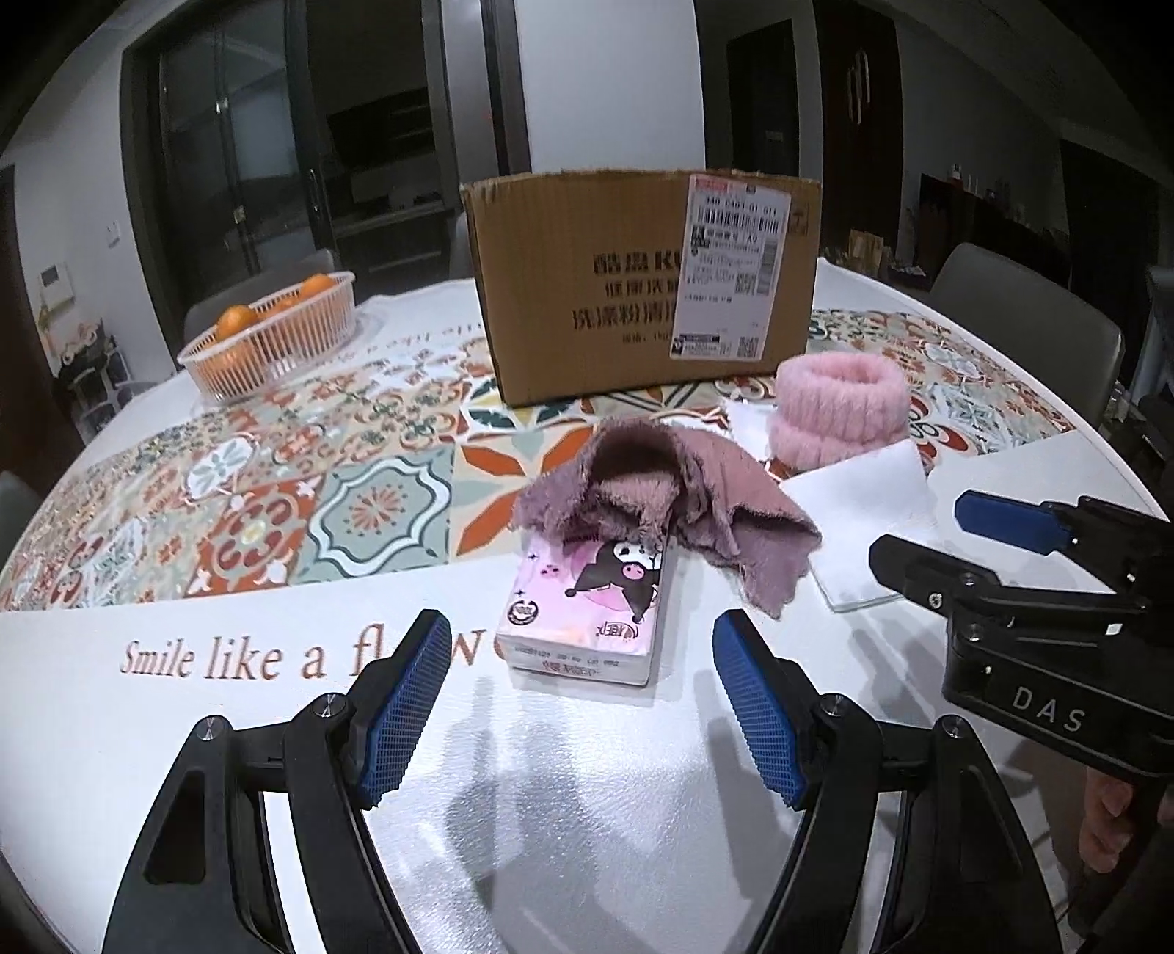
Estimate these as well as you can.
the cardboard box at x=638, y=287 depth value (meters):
0.255
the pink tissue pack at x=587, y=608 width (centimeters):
5.1
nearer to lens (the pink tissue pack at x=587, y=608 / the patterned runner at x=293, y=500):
pink tissue pack
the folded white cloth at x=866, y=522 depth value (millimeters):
192
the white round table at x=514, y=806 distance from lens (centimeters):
12.0
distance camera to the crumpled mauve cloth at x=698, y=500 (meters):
0.184
